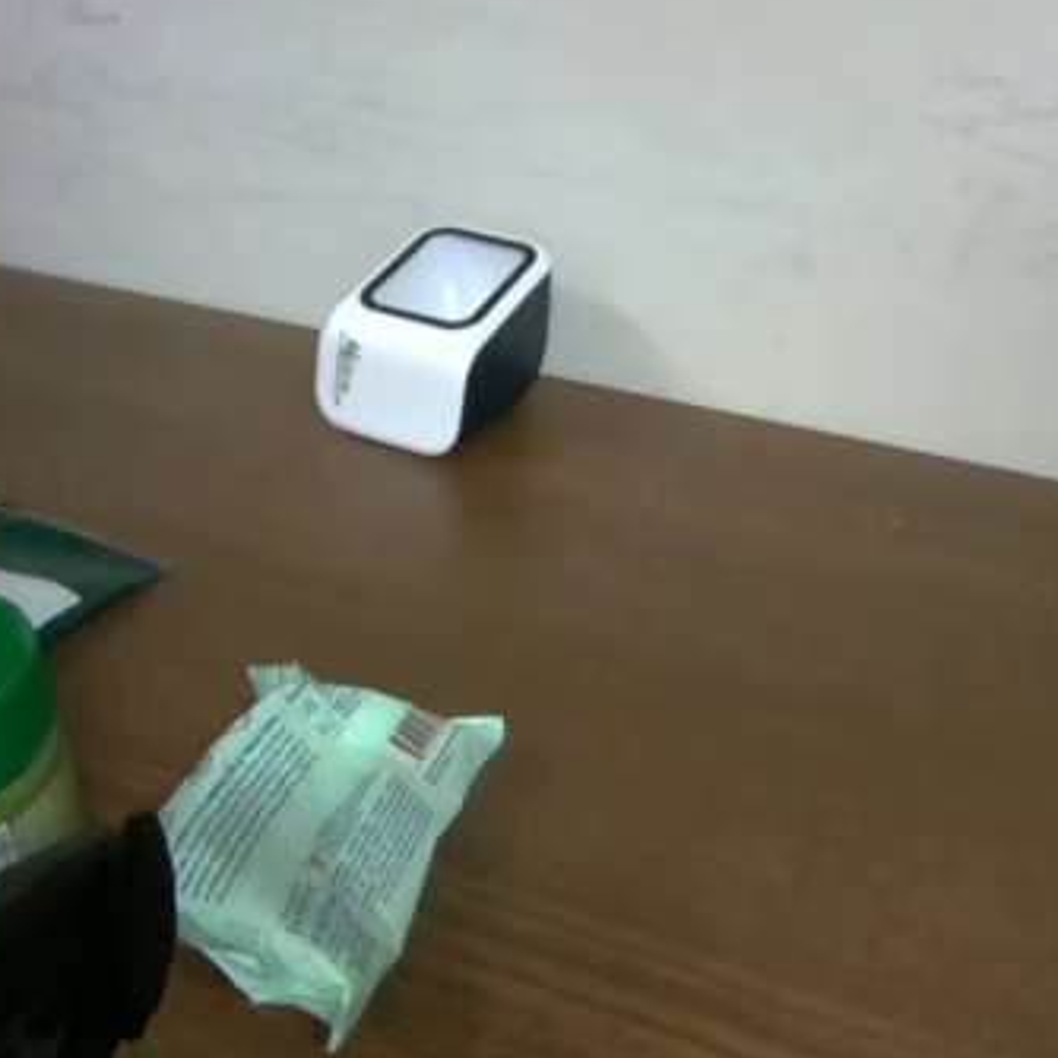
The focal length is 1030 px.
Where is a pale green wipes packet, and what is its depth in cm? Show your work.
Location: (318, 803)
Edges: (189, 776), (420, 887)
Size in the image = √((420 - 189)² + (887 - 776)²) = 256 px
True size ≈ 6.6 cm
Depth = focal length · true size / size in the image = 1030 · 6.6 / 256 = 26.6 cm
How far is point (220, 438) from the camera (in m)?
0.535
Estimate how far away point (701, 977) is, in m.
0.285
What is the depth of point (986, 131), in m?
0.531
